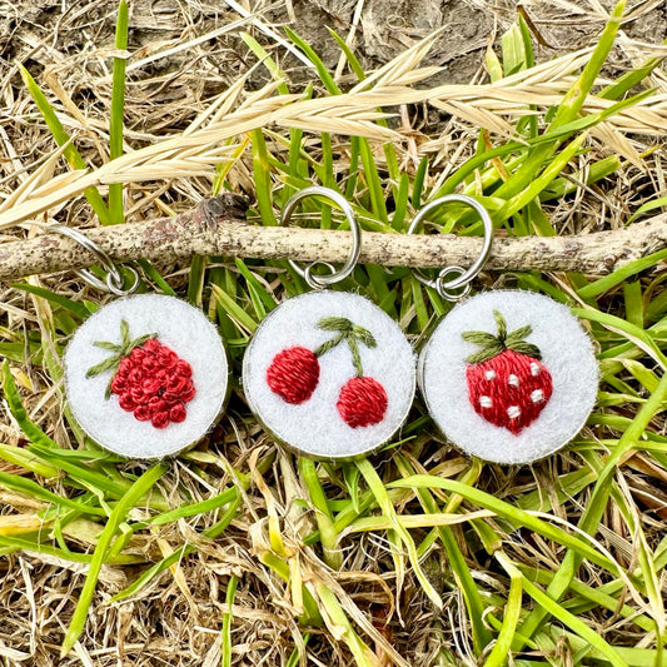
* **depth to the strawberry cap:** 17.6 centimeters
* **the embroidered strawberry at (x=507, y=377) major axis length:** 1.8 centimeters
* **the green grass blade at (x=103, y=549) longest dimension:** 3.0 centimeters
